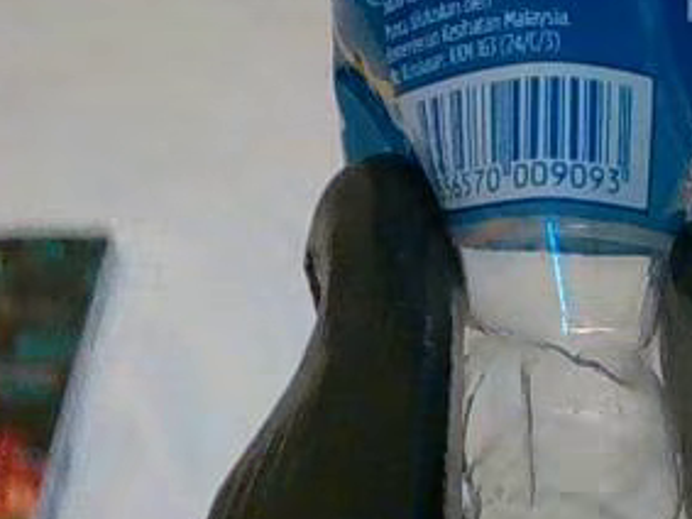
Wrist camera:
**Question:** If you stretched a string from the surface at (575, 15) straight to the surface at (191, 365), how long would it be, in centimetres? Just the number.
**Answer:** 30.3

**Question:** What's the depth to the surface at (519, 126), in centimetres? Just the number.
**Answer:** 9.4

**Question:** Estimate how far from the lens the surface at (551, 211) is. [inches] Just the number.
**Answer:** 3.8

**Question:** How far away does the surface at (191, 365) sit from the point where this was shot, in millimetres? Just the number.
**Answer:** 378

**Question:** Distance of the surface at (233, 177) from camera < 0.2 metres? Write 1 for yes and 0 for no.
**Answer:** 0

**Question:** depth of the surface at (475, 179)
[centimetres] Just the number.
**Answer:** 9.7

